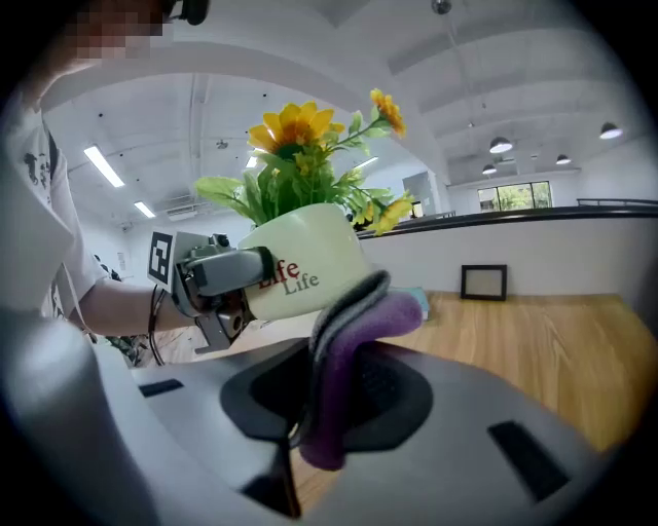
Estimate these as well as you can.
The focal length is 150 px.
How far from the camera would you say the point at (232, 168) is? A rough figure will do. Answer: 327 centimeters
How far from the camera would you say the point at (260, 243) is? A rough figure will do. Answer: 11 centimeters
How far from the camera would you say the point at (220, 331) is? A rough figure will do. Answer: 14 centimeters
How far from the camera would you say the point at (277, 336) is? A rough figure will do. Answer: 48 centimeters
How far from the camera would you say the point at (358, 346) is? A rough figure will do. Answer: 8 centimeters
